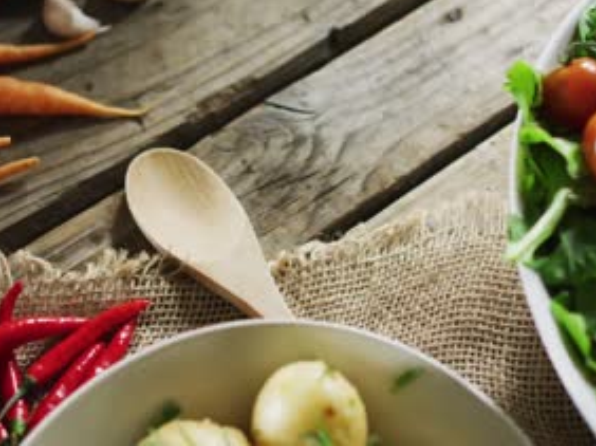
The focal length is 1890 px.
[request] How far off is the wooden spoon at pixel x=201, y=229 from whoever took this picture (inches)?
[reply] 34.2
